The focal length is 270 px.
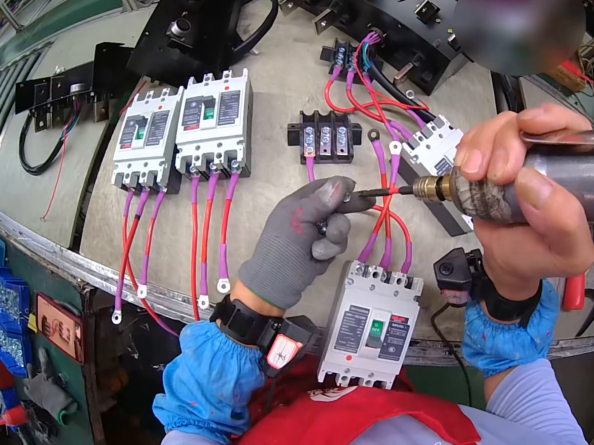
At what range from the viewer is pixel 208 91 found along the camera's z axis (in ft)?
1.102

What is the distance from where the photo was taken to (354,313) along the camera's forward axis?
281 millimetres

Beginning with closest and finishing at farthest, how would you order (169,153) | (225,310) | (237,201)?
1. (225,310)
2. (169,153)
3. (237,201)

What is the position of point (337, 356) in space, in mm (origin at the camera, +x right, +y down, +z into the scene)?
(42, 149, 275)

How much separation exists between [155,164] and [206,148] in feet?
0.248

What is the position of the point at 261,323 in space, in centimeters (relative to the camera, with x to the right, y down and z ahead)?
(-3.6, 9.7, 25.0)

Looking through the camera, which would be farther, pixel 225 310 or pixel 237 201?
pixel 237 201

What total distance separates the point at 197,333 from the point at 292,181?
23.3 centimetres

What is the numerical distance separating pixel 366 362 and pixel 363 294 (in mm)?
81

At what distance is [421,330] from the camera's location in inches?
13.44

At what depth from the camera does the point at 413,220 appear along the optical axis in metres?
0.364

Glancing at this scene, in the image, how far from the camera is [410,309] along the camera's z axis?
28.1cm

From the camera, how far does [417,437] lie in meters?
0.166

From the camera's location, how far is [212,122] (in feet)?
1.054

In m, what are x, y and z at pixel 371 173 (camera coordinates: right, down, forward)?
(0.104, -0.070, 0.373)

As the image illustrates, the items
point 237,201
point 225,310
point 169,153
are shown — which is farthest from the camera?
point 237,201

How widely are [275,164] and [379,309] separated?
240 mm

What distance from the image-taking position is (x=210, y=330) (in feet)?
0.813

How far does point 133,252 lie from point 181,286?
0.101 metres

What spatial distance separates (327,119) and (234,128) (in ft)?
0.462

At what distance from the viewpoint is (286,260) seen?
24.5 cm

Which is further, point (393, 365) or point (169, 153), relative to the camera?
point (169, 153)
